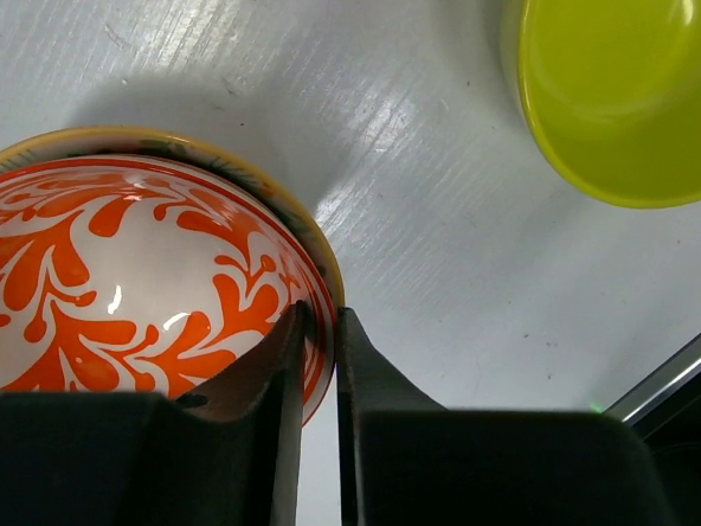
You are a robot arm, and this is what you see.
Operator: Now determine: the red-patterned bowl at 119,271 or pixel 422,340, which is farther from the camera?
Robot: pixel 422,340
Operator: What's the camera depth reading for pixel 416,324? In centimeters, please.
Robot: 22.7 centimeters
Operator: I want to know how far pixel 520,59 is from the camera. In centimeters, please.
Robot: 12.4 centimeters
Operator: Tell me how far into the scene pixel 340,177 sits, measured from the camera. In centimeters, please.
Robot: 18.4 centimeters
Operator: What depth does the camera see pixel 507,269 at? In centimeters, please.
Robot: 21.8 centimeters
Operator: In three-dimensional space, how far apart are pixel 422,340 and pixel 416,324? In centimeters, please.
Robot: 1.1 centimeters
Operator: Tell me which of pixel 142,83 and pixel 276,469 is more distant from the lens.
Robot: pixel 142,83
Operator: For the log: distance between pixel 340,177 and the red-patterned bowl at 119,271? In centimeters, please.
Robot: 8.9 centimeters
